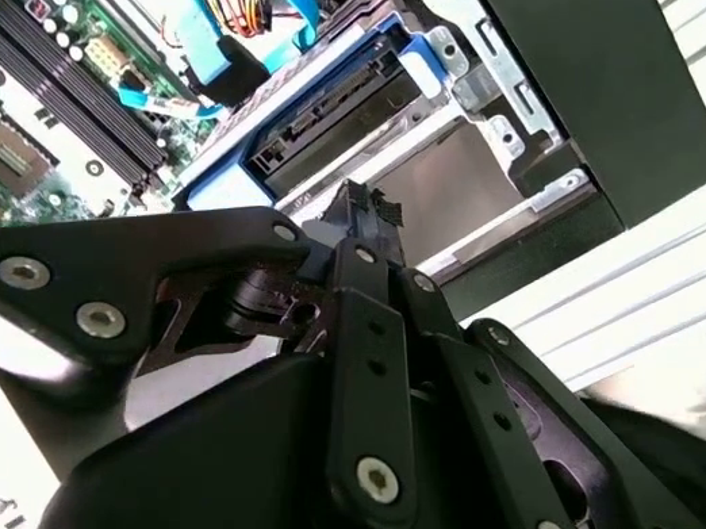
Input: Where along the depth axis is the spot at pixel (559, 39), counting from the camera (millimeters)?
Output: Looks like 151 millimeters.
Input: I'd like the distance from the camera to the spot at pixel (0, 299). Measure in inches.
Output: 2.5 inches.
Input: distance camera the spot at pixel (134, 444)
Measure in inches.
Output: The spot at pixel (134, 444) sits about 2.4 inches away.
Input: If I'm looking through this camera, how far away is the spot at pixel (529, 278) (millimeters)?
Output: It's 194 millimeters away.
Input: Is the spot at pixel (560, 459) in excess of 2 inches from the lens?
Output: Yes
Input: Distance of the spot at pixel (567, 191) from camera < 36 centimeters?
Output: Yes
